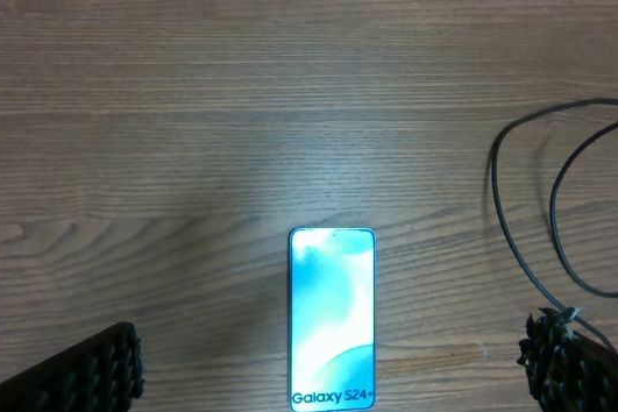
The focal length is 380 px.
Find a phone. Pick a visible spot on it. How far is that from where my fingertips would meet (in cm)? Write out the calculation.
Where the fingertips would meet: pixel (321, 344), depth ~ 9.5 cm
Phone: pixel (332, 251), depth ~ 32.9 cm
Forward = object depth - fingertip depth = 32.9 - 9.5 = 23.4 cm
Right of the fingertips ~ 0.7 cm
Down from the fingertips ~ 0.2 cm
Distance = sqrt(forward**2 + right**2 + down**2) = sqrt(23.4**2 + 0.7**2 + 0.2**2) = 23.4 cm
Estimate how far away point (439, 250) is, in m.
0.35
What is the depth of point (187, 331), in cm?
31.6
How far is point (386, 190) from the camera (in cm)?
34.8
